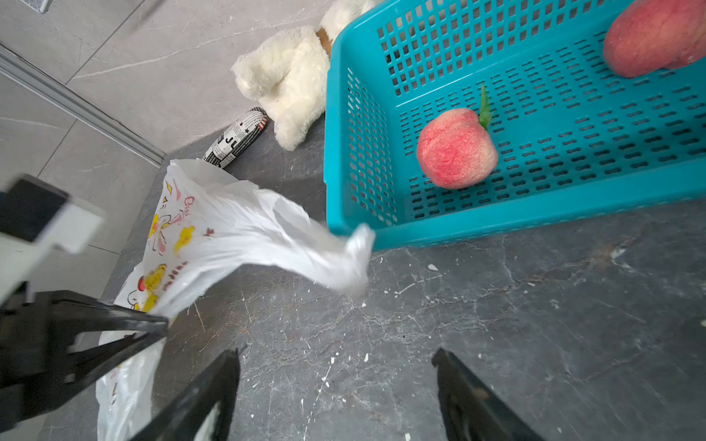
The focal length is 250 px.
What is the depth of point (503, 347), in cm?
19.0
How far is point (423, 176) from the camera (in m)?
0.280
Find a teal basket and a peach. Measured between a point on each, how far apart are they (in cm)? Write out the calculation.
Teal basket: at (599, 138), depth ≈ 21.1 cm
Peach: at (457, 153), depth ≈ 20.7 cm
Difference across the image ≈ 12.4 cm
Depth difference = 21.1 − 20.7 = 0.4 cm
Distance = √(difference across the image² + depth difference²) = √(12.4² + 0.4²) = 12.4 cm
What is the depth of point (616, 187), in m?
0.112
